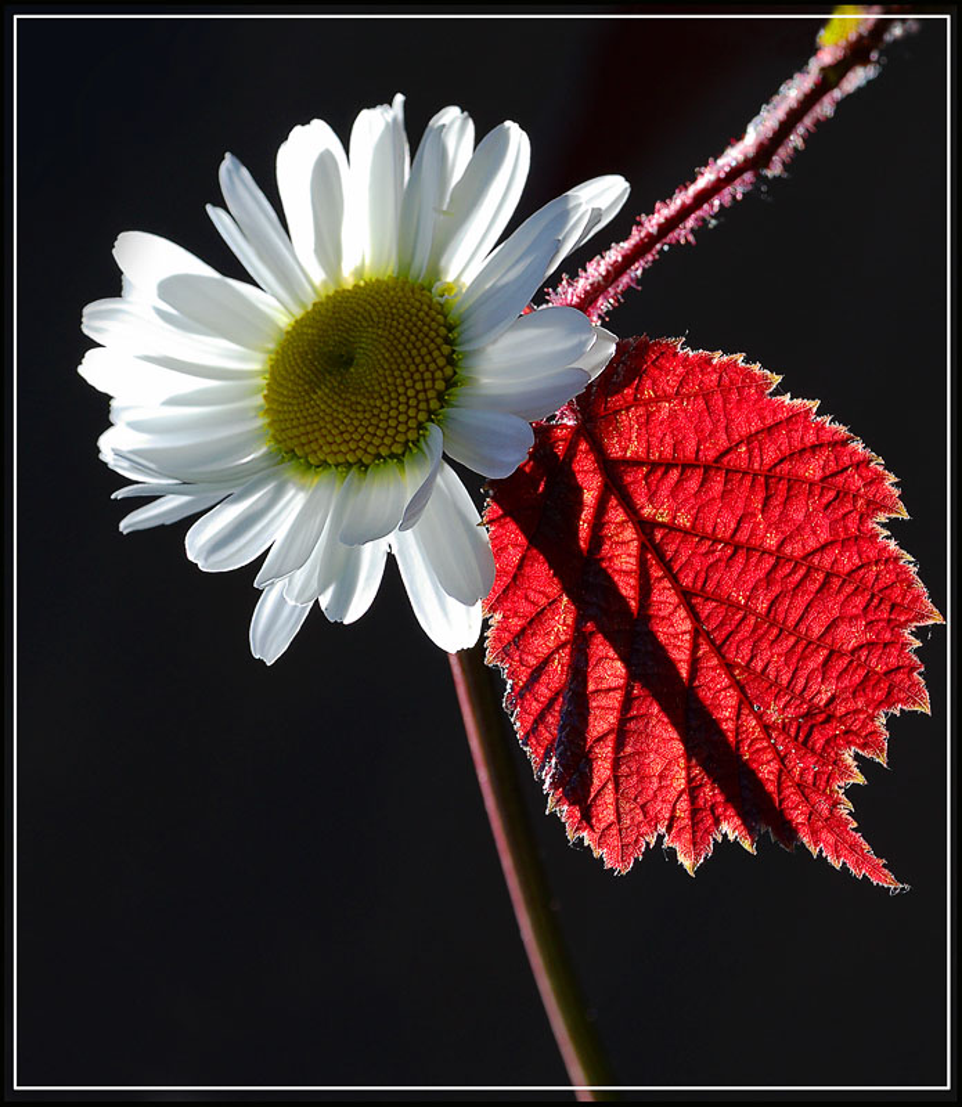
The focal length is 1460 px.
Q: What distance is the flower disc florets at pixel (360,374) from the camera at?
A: About 11.7 centimeters
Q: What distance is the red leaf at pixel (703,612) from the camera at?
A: About 11.3 centimeters
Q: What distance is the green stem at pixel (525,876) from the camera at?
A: About 11.5 centimeters
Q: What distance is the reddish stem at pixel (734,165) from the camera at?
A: About 11.3 centimeters
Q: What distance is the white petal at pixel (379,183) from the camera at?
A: About 11.7 centimeters
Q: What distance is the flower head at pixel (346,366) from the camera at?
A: About 12.0 centimeters
